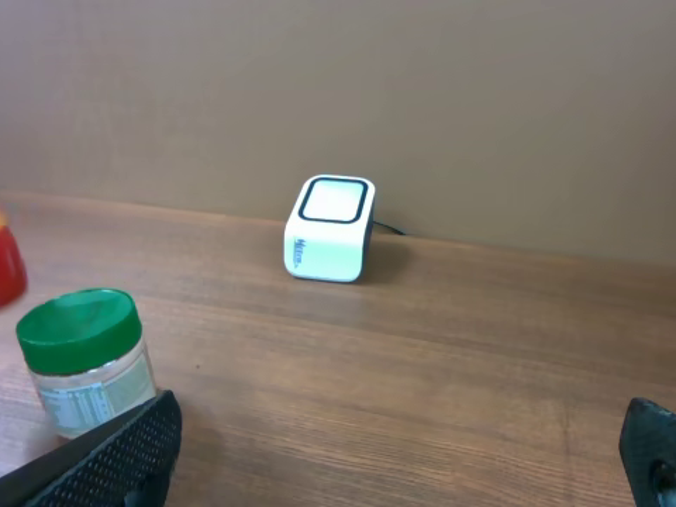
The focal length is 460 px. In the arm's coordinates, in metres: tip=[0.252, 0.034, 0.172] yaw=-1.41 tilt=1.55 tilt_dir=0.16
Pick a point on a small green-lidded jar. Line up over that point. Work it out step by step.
Small green-lidded jar: pixel (82, 342)
Going straight down, the gripper lands: below the picture
Gap right in the picture ≈ -0.183 m
Gap up in the picture ≈ 0.143 m
Picture right, in the arm's axes = (cos(yaw), sin(yaw)) = (cos(-1.41), sin(-1.41)) = (0.160, -0.987)
Picture up, in the arm's axes = (-sin(yaw), cos(yaw)) = (0.987, 0.160)
Move = gap right · picture right + gap up · picture up = -0.183 · (0.160, -0.987) + 0.143 · (0.987, 0.160) = (0.112, 0.204) m
Target = tip + move = (0.252, 0.034) + (0.112, 0.204) = (0.364, 0.238) m
Length of the move = √(0.112² + 0.204²) = 0.233 m
Already lined up (within 0.02 m)? 0.233 ≥ 0.02, so no
